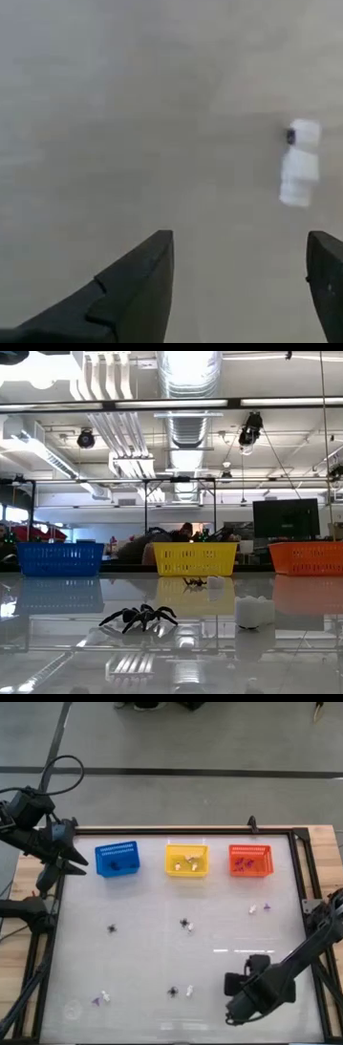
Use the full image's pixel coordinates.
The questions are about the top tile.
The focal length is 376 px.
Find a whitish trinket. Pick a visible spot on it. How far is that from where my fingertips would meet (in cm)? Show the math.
Where the fingertips would meet: pixel (250, 253), depth ≈ 10.9 cm
Whitish trinket: pixel (300, 176), depth ≈ 16.3 cm
Forward = object depth − fingertip depth = 16.3 − 10.9 = 5.4 cm
Right of the fingertips ≈ 2.7 cm
Down from the fingertips ≈ -2.4 cm
Straight-line distance = √(forward² + right² + down²) = √(5.4² + 2.7² + (-2.4)²) = 6.5 cm
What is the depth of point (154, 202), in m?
0.158
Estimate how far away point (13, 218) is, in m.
0.152
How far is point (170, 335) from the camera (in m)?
0.177
